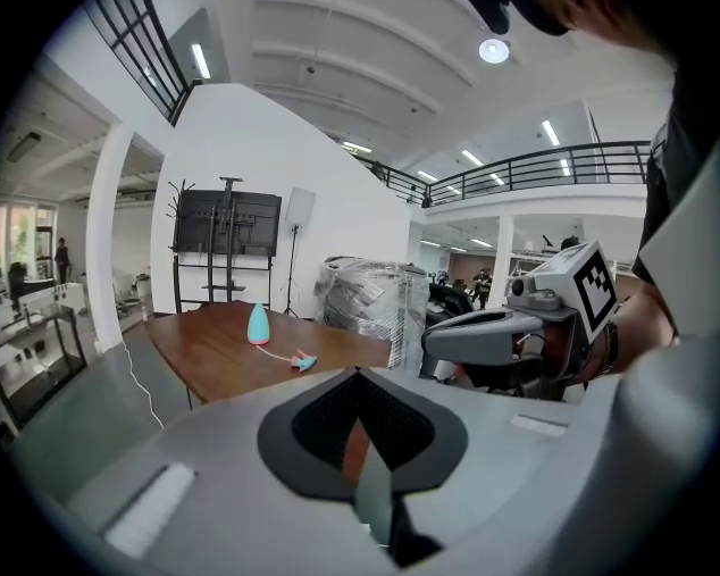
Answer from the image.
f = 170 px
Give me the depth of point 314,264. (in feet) 6.9
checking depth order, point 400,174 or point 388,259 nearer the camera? point 388,259
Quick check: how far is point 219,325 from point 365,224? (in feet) 7.0
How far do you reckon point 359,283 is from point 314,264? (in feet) 4.4
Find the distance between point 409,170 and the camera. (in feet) 17.1
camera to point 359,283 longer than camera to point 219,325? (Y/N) Y
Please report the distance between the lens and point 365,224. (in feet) 7.7
